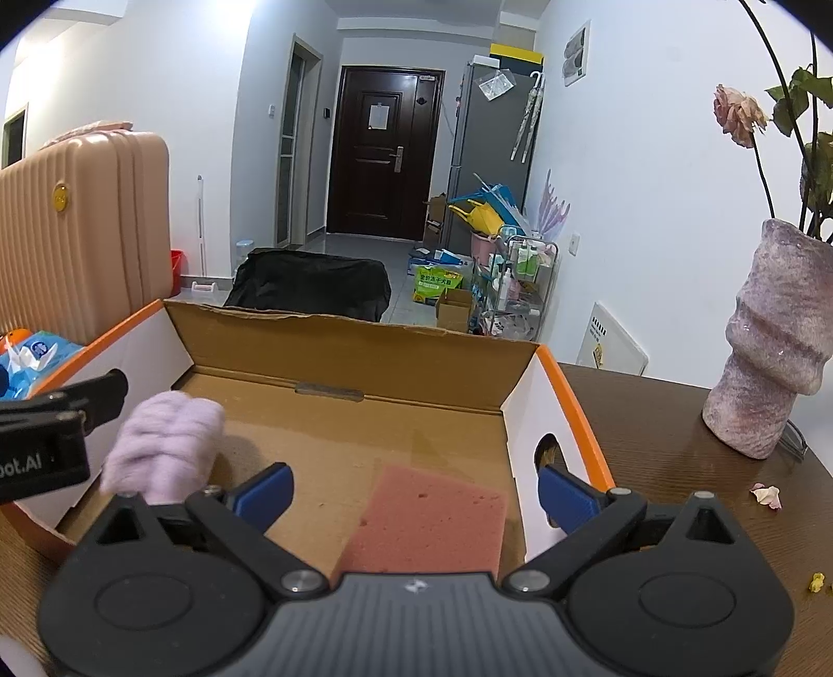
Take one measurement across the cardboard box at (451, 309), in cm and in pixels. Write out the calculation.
Real size ≈ 18.5 cm
Endpoints: (436, 306), (471, 313)
Size in pixels = sqrt((471 - 436)^2 + (313 - 306)^2) = 36 px
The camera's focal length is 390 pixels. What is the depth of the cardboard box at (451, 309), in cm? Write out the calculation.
Distance from the camera = focal length * real size / size in pixels = 390 * 18.5 / 36 = 200.4 cm
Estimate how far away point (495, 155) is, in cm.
238.9
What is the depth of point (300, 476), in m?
0.24
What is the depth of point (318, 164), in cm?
373.9
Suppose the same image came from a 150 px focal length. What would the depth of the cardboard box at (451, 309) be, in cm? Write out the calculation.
Distance from the camera = focal length * real size / size in pixels = 150 * 18.5 / 36 = 77.1 cm
